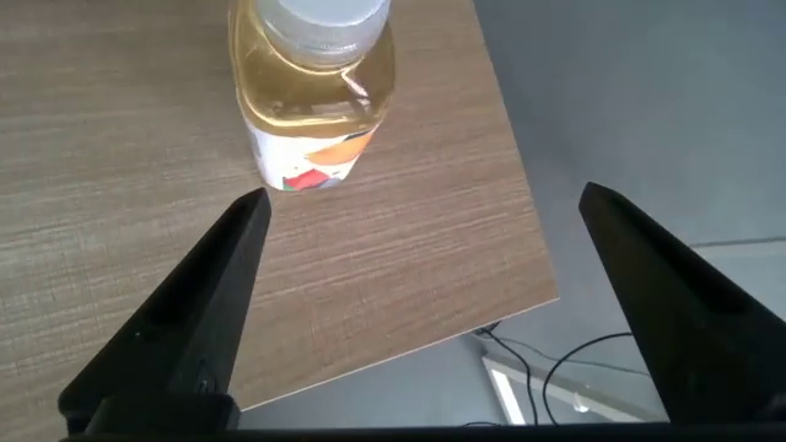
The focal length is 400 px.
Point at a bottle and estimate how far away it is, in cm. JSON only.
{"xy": [310, 44], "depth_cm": 12.0}
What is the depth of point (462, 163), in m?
0.306
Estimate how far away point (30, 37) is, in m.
0.242
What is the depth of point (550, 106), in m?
1.307
